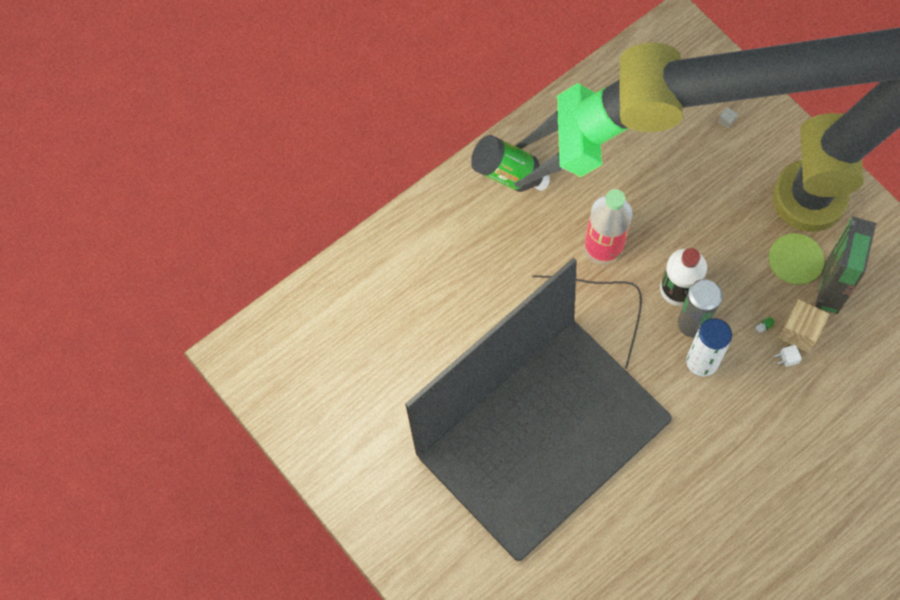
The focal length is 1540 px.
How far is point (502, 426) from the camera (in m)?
2.474
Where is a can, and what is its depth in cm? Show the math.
Pixel: (709, 347)
Edges: (693, 339), (724, 354)
Span in the image = sqrt((724 - 693)^2 + (354 - 339)^2) = 34 px
Physical span: about 5.2 cm
Depth = focal length * physical span / span in the image = 1540 * 5.2 / 34 = 235.5 cm
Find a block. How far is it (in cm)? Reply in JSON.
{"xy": [727, 117], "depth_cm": 267.9}
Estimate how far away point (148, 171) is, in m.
3.663
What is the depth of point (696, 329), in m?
2.508
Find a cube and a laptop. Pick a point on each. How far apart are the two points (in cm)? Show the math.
Cube: at (803, 326), depth: about 249.8 cm
Laptop: at (532, 419), depth: about 247.9 cm
Offset in the image plane: about 46.6 cm
Depth offset = 249.8 - 247.9 = 1.9 cm
Distance = sqrt(offset in the image plane^2 + depth offset^2) = sqrt(46.6^2 + 1.9^2) = 46.6 cm
